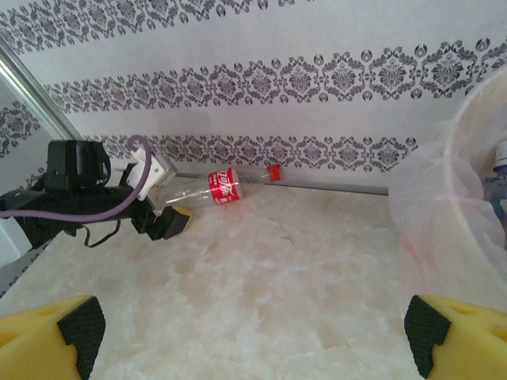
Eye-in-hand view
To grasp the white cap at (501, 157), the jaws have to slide right.
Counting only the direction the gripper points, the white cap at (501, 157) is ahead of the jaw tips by 13.4 centimetres.
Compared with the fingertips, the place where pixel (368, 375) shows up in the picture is lower.
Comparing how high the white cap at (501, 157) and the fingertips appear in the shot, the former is higher.
